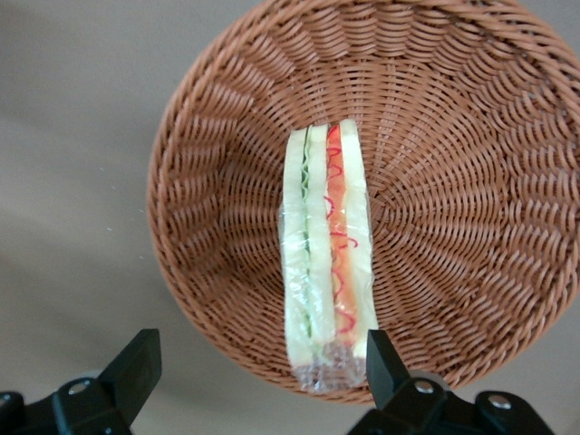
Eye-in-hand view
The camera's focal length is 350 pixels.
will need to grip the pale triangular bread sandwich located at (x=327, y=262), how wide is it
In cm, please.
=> approximately 5.1 cm
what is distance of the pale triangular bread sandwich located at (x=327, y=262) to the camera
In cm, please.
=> approximately 19.2 cm
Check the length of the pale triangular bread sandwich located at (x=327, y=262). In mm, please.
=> approximately 162 mm
